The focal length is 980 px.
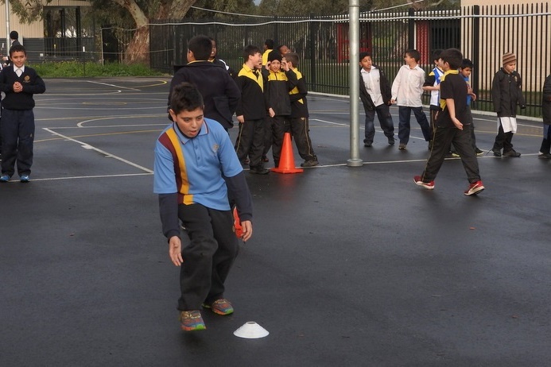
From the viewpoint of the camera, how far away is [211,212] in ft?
20.4

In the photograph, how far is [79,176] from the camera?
13391 millimetres

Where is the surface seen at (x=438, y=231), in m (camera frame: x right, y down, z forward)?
(1.56, 0.46, 9.41)

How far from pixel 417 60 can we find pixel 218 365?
471 inches

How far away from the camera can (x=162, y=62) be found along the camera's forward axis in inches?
1795

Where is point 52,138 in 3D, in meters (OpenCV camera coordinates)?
(-4.18, -0.84, 18.39)

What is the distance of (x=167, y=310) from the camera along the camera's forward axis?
22.0 feet

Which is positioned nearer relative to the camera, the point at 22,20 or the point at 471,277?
the point at 471,277

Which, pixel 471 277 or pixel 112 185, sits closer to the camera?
pixel 471 277

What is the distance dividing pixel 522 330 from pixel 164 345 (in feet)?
7.34

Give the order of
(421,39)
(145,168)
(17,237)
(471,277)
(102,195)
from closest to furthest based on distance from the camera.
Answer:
1. (471,277)
2. (17,237)
3. (102,195)
4. (145,168)
5. (421,39)

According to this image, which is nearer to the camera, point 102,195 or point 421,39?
point 102,195

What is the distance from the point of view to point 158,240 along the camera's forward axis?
29.8ft

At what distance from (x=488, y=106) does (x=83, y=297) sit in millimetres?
19055

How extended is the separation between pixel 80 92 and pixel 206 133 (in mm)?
28070

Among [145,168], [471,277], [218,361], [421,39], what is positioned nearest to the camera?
[218,361]

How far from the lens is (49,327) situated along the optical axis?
6.31 metres

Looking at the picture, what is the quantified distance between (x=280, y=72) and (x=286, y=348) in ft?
27.2

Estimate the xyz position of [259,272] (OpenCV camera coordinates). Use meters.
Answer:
(-0.13, 0.70, 7.80)

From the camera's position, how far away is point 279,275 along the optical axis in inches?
303

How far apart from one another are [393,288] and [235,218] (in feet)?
8.71

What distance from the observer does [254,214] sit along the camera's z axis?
407 inches

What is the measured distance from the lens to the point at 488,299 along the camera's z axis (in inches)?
272
